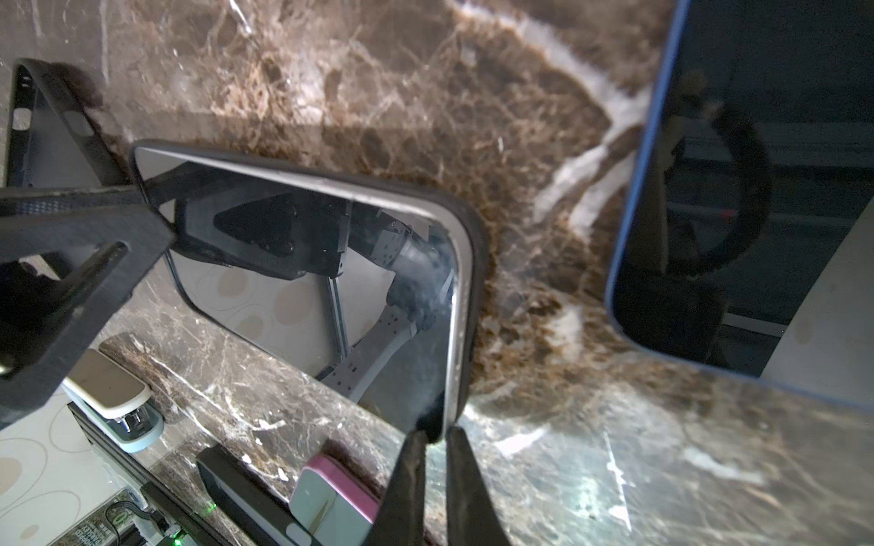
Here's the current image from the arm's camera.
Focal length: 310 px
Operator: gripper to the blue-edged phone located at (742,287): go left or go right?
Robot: Right.
